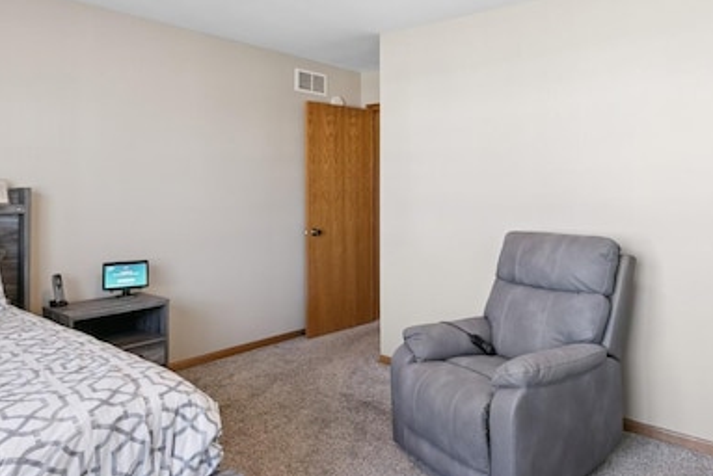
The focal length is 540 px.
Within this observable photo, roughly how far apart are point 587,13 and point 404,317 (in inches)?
93.3

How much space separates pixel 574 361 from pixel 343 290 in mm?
3022

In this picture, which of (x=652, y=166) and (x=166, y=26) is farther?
(x=166, y=26)

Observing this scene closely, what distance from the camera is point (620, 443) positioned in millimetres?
2662

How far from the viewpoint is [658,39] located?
8.20ft

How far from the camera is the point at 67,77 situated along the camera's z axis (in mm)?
3555

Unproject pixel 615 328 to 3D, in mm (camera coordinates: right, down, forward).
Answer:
(1228, 428, 2423)

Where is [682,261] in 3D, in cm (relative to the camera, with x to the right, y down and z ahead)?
(166, 12, 252)

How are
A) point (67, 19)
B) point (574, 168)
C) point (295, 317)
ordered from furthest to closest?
1. point (295, 317)
2. point (67, 19)
3. point (574, 168)

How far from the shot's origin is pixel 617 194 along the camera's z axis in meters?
2.73

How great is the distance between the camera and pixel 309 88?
4.80 meters

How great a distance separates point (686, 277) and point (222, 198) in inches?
129

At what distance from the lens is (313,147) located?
15.4 ft

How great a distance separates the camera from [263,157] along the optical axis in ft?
15.0

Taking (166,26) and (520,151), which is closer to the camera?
(520,151)

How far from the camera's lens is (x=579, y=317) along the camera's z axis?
2457 millimetres

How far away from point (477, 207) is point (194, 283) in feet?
7.12

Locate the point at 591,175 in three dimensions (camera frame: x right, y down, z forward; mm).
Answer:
(1323, -349, 2830)

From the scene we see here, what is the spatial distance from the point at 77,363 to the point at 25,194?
1735mm

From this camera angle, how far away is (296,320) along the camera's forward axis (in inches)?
193

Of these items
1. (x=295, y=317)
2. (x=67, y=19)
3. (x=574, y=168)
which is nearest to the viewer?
(x=574, y=168)

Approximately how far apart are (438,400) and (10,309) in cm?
219
